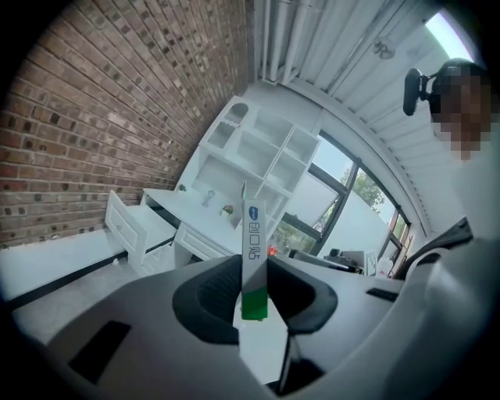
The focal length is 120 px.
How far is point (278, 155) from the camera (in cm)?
98.5
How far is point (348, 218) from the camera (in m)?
1.563
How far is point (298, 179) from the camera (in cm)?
102.6
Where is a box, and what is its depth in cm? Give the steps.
Location: (251, 254)
Edge pixels: (242, 259), (266, 259)
Span in pixels = 266 - 242 = 24 px
Real span: about 2.0 cm
Depth = focal length * real span / span in pixels = 120 * 2.0 / 24 = 10.0 cm
